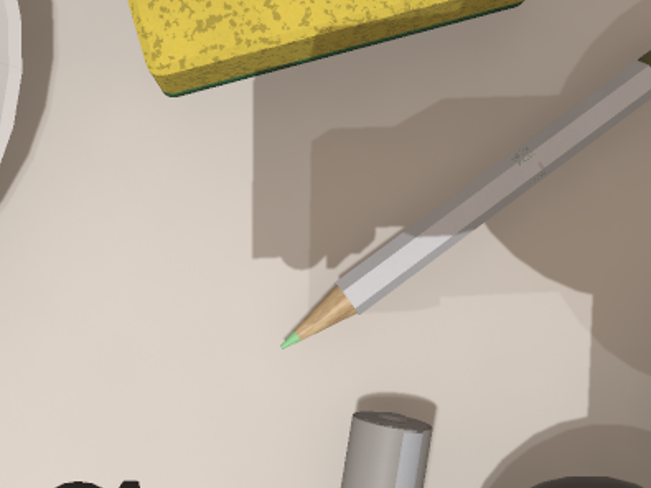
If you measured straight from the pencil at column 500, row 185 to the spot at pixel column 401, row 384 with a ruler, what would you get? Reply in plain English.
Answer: ~6.0 centimetres
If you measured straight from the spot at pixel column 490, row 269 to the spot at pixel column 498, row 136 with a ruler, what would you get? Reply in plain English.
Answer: ~3.7 centimetres
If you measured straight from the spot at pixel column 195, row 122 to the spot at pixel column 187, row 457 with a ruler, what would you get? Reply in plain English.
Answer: ~8.8 centimetres
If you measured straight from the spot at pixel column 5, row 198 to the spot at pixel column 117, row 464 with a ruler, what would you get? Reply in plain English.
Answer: ~7.5 centimetres
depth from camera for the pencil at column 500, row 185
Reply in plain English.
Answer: Maybe 25.3 centimetres.
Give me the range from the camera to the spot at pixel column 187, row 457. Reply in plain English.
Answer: I'd say 25.8 centimetres.
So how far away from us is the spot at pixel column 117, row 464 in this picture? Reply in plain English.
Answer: 25.7 centimetres, roughly.
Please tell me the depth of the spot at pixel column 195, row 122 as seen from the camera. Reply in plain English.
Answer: Roughly 25.7 centimetres from the viewpoint.
